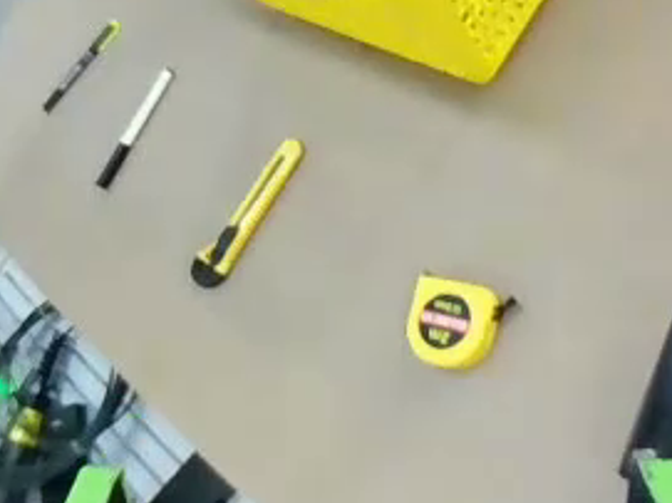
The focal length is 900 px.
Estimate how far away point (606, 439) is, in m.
0.527
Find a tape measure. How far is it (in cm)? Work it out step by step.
Location: (455, 315)
Endpoints: (448, 368), (469, 284)
Span in pixels = sqrt((469 - 448)^2 + (368 - 284)^2) = 87 px
True span ≈ 5.7 cm
Depth = focal length * true span / span in pixels = 900 * 5.7 / 87 = 59.0 cm
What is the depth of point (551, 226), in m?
0.606
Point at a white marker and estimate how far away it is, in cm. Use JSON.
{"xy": [157, 92], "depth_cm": 87.9}
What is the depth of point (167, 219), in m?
0.802
